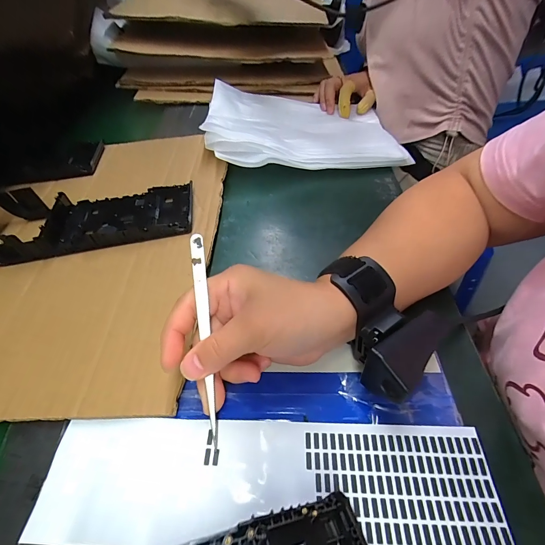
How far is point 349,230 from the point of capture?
33.7 centimetres

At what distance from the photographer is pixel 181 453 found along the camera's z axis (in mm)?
195

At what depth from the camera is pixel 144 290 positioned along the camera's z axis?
27.6cm

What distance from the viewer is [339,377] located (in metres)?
0.228

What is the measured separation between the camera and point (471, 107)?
0.514 metres

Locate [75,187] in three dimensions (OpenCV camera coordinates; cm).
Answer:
(-25.9, -11.1, 41.2)

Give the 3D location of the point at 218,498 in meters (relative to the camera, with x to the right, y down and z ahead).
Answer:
(-0.030, 0.128, 0.178)

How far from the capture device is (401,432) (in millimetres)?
199

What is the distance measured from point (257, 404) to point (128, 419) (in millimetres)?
86

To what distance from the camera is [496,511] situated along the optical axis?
17.4 cm

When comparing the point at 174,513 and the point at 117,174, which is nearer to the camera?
the point at 174,513

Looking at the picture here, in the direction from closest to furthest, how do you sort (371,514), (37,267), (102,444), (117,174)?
(371,514)
(102,444)
(37,267)
(117,174)

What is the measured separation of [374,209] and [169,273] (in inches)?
9.39

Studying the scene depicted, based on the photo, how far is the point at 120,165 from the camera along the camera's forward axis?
17.08 inches

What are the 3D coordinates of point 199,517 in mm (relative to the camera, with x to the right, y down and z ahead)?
(-40, 134, 172)

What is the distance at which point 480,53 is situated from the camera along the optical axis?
46.2 cm

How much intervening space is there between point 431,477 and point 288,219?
0.252 metres

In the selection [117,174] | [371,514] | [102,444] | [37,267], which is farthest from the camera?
[117,174]

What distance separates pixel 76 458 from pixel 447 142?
63.4 centimetres

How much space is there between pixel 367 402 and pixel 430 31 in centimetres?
54.1

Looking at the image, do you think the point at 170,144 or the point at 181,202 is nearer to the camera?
the point at 181,202

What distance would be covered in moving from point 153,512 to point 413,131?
0.609 m

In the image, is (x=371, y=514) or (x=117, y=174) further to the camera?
(x=117, y=174)
